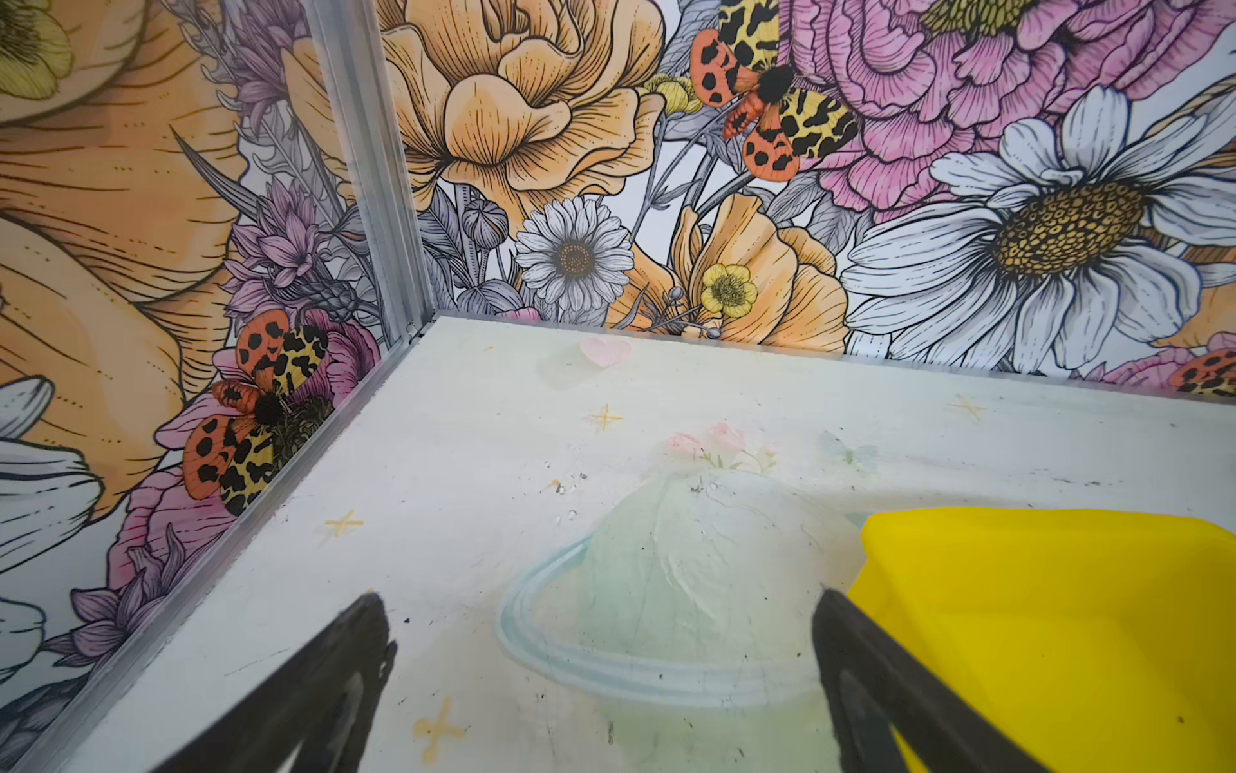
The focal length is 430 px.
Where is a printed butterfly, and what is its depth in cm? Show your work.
Position in the image: (229, 449)
Edges: (212, 393), (281, 423)
Size in pixels = sqrt((281 - 212)**2 + (423 - 393)**2) = 75 px
Actual size ~ 5.6 cm
Distance from the camera = focal length * actual size / size in pixels = 430 * 5.6 / 75 = 32.1 cm
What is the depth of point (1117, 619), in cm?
23.9
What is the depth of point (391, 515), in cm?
28.6
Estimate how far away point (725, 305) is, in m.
0.476
